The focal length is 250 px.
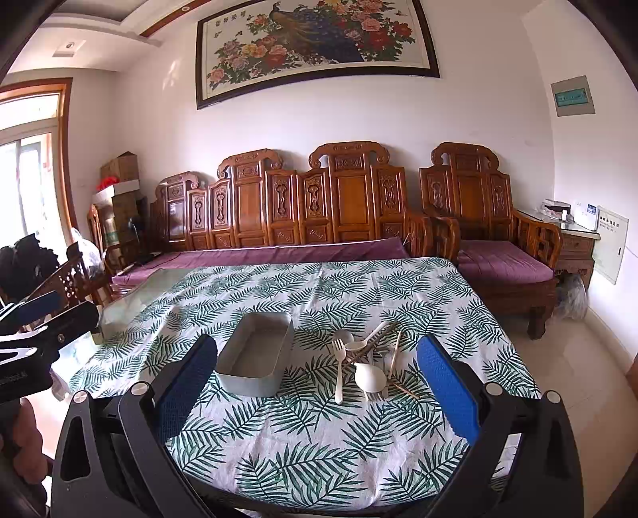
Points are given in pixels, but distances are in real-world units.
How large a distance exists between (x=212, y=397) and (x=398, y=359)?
1.223 feet

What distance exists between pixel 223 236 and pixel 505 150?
2186 millimetres

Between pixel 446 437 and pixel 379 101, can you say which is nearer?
pixel 446 437

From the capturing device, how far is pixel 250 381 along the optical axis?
0.376 metres

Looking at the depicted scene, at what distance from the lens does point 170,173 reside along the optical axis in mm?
1732

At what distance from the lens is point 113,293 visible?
146.6 cm

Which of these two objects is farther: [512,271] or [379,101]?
[379,101]

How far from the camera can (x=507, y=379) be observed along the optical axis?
0.330 m

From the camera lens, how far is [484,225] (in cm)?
134.3

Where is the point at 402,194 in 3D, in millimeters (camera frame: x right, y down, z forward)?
(539, -473, 1439)

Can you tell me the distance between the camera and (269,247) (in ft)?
5.269

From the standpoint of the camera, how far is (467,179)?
132.3 cm

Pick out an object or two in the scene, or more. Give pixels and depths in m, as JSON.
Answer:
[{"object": "empty grey rectangular metal tin", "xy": [255, 360], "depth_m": 0.490}, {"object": "cream fork", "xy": [339, 372], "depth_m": 0.432}]

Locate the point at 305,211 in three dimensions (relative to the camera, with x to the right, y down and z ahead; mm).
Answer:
(-78, -374, 1578)

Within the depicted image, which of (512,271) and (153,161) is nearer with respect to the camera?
(512,271)

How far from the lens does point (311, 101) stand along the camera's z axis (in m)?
1.386

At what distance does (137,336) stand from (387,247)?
1264mm

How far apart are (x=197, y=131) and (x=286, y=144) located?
0.778 m
